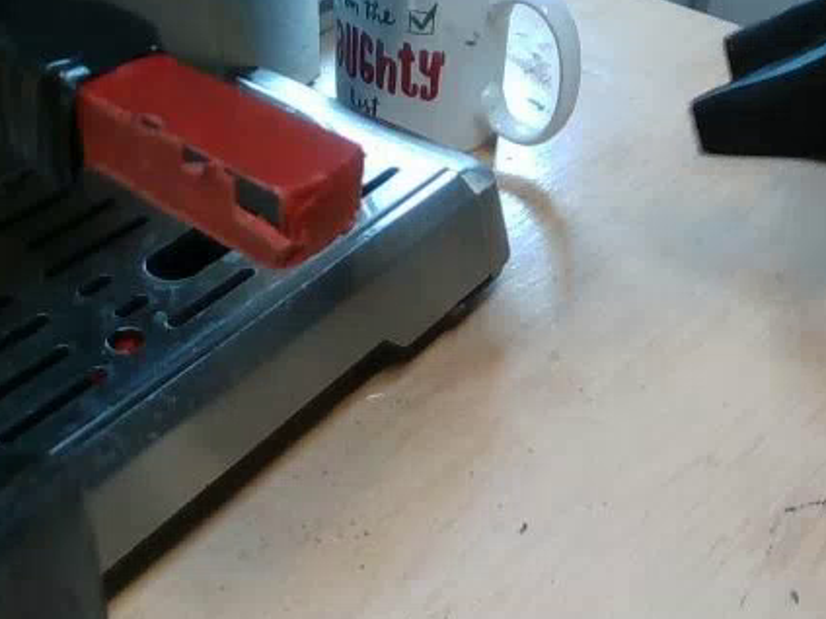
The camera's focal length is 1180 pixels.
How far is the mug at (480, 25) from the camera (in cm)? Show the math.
Actual span ≈ 10.6 cm
Opposite edges: (336, 25), (573, 25)
Span in pixels = 573 - 336 = 237 px
Distance from the camera = focal length * actual span / span in pixels = 1180 * 10.6 / 237 = 52.8 cm
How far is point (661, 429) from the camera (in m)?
0.419
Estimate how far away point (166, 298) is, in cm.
36.9
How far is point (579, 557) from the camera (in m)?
0.370
